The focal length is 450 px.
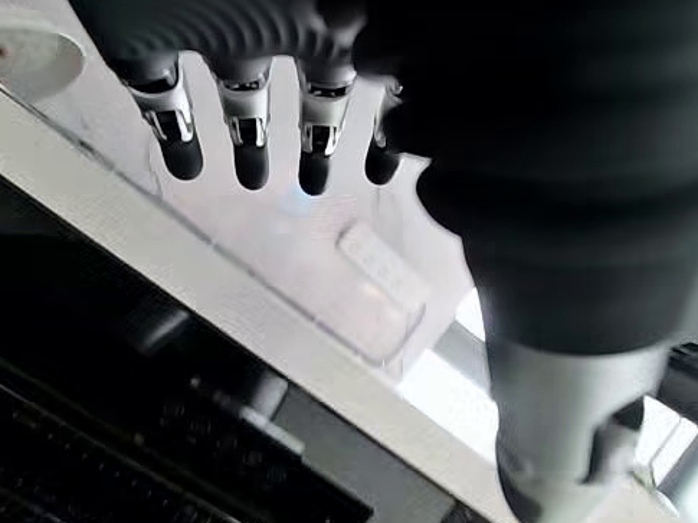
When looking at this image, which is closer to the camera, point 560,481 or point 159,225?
point 560,481

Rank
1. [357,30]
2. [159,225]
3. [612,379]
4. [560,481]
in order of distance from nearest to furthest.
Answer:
[357,30]
[612,379]
[560,481]
[159,225]

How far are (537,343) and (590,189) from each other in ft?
0.169

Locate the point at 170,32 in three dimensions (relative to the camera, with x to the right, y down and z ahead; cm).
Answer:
(-3.0, -3.8, 7.6)

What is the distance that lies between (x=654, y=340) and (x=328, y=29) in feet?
0.255

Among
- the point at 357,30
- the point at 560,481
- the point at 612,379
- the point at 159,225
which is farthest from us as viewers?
the point at 159,225

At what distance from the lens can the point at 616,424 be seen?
0.132 m

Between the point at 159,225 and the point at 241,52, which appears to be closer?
the point at 241,52

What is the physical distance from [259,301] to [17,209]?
0.173 metres

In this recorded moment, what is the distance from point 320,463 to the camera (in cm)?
35.7

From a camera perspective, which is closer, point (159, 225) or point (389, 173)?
point (389, 173)

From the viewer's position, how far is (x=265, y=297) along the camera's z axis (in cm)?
30.7

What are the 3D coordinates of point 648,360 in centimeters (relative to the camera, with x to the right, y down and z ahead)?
(6.6, 2.2, 10.4)

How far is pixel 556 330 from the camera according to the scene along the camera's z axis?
3.79 inches

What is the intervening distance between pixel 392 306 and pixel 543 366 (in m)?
0.839

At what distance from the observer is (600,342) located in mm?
95

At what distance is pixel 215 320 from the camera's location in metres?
0.298

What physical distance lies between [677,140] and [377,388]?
0.967 feet

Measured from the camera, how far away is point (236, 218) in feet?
2.848

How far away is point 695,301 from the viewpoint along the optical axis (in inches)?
3.12

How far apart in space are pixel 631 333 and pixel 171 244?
26.4cm

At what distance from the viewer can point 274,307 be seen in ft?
1.012

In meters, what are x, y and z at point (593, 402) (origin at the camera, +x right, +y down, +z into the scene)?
(0.063, 0.037, 0.119)
